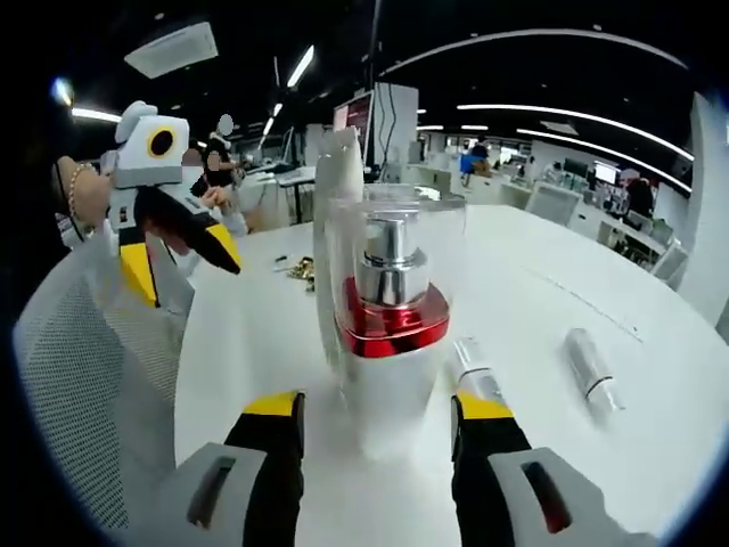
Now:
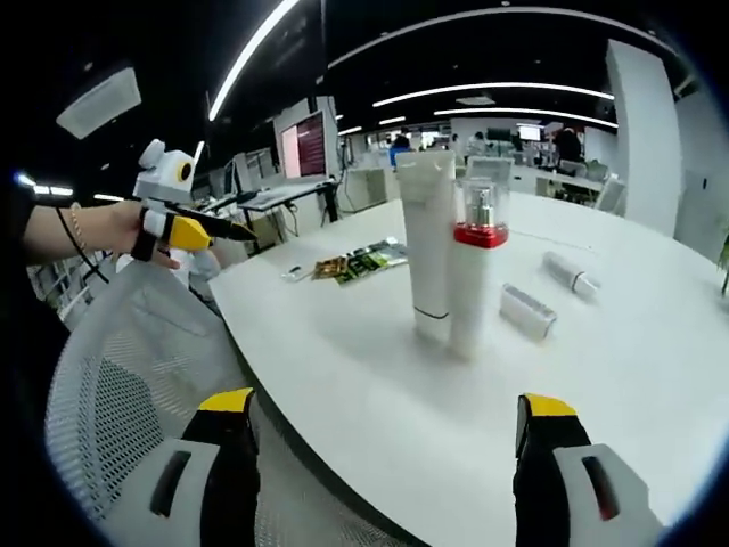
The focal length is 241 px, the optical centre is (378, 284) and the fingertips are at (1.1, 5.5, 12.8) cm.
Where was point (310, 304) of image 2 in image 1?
[264, 304]
